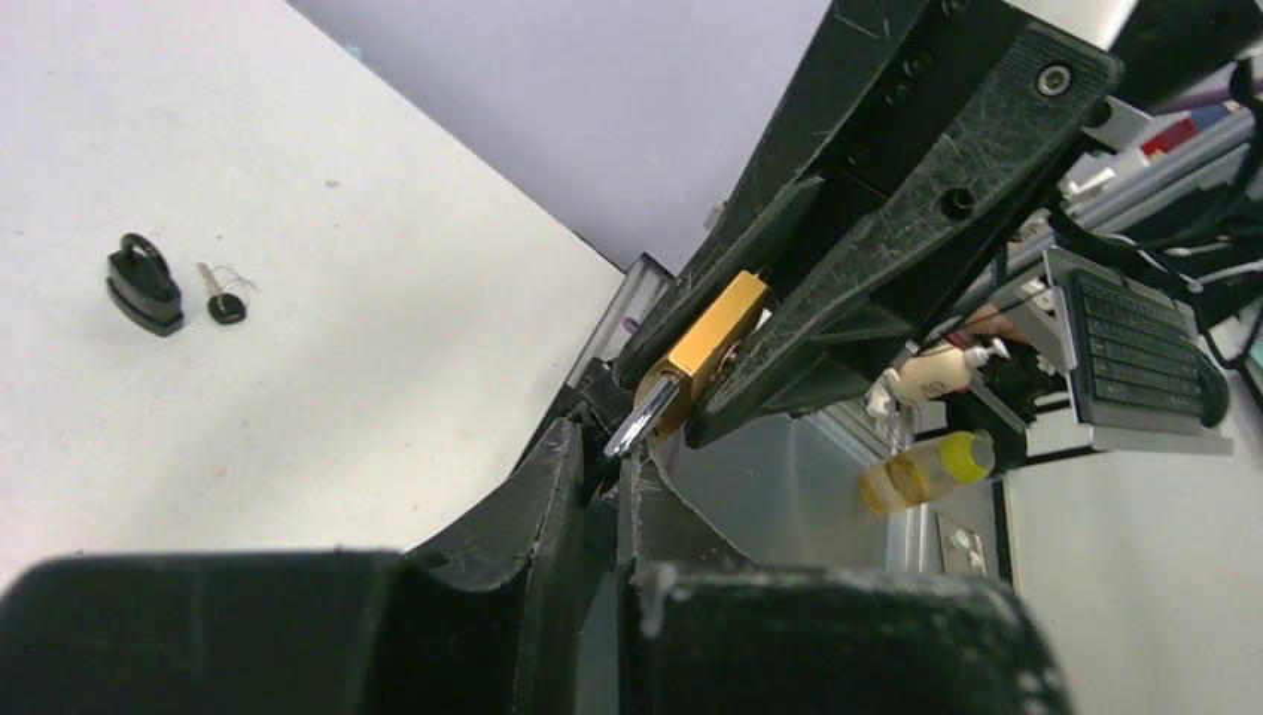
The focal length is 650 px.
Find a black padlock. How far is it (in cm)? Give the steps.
Position in the image: (142, 286)
Endpoints: (120, 244), (166, 336)
Span in the image = √((166 - 120)² + (336 - 244)²) = 103 px
True span ≈ 7.5 cm
Distance = focal length · true span / span in the image = 650 · 7.5 / 103 = 47.3 cm
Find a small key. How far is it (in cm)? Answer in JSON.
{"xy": [225, 306], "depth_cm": 53.9}
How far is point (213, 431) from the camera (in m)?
0.496
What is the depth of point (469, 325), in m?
0.678
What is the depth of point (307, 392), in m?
0.550
